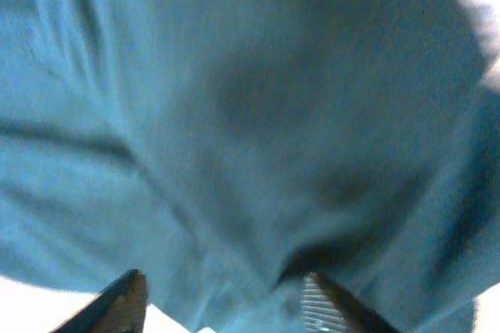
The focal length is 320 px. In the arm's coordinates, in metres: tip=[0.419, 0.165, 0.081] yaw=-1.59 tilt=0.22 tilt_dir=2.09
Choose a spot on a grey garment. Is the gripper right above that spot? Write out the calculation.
Grey garment: at (229, 142)
Spot straight below the gripper: (256, 154)
Offset right in the picture ≈ -0.015 m
Offset up in the picture ≈ 0.005 m
Picture right, in the arm's axes = (cos(yaw), sin(yaw)) = (cos(-1.59), sin(-1.59)) = (-0.019, -1.000)
Picture up, in the arm's axes = (-sin(yaw), cos(yaw)) = (1.000, -0.019)
Move = offset right × picture right + offset up × picture up = -0.015 × (-0.019, -1.000) + 0.005 × (1.000, -0.019) = (0.005, 0.015) m
New position = tip + move = (0.419, 0.165) + (0.005, 0.015) = (0.424, 0.180) m
Distance to move = √(0.005² + 0.015²) = 0.016 m
Lined up (within 0.02 m)? 0.016 < 0.02, so yes
